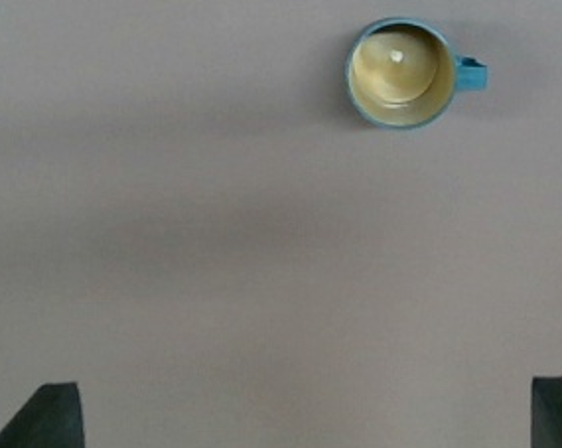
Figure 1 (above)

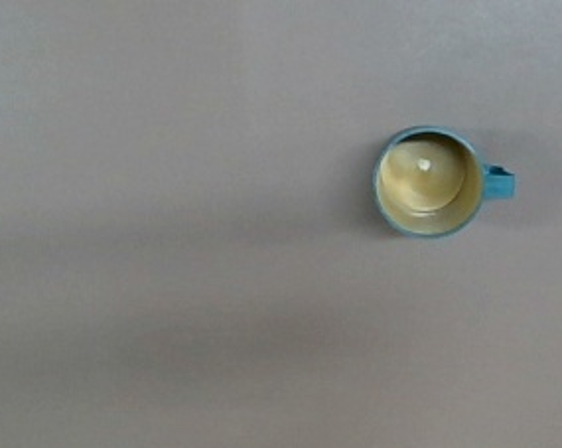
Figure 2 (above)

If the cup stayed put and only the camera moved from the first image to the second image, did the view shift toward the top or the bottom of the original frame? the top
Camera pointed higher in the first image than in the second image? no
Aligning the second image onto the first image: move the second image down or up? up
